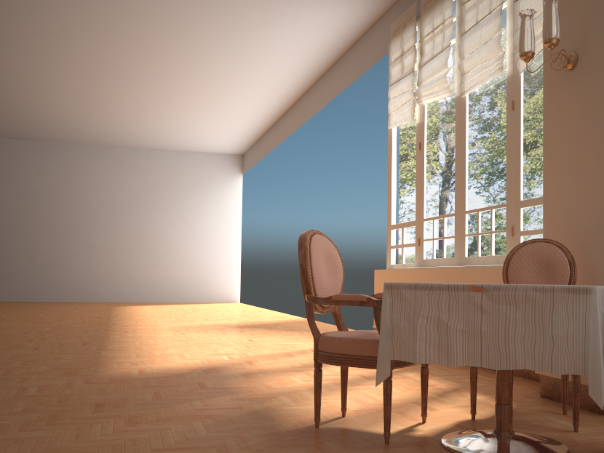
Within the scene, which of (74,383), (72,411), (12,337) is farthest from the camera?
(12,337)

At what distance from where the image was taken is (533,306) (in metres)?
2.27

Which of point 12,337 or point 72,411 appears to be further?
point 12,337

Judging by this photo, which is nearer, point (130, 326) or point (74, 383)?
point (74, 383)

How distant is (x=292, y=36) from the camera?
8957 mm

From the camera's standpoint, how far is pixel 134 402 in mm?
3482

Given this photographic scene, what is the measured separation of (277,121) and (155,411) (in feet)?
35.7

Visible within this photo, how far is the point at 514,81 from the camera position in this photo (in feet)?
16.8

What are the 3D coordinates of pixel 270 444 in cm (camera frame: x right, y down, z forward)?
(-13, 90, 264)

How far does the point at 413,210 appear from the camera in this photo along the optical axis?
683cm

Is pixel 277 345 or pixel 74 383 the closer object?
pixel 74 383

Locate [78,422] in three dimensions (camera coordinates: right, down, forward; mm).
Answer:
(-1040, 914, 2981)

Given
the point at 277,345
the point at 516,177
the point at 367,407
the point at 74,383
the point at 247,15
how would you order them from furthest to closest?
the point at 247,15 > the point at 277,345 > the point at 516,177 > the point at 74,383 > the point at 367,407

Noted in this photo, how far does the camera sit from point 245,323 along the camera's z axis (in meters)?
9.64

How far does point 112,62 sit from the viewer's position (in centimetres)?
1018

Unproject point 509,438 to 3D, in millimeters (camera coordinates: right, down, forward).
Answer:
(842, 858, 2575)

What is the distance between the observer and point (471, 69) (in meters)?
5.69

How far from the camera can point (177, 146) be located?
54.5ft

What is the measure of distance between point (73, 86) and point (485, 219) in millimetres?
8565

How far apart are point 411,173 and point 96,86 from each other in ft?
22.5

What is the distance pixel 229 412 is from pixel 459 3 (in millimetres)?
4504

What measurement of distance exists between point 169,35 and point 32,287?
9388 millimetres

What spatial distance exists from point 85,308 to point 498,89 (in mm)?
10177
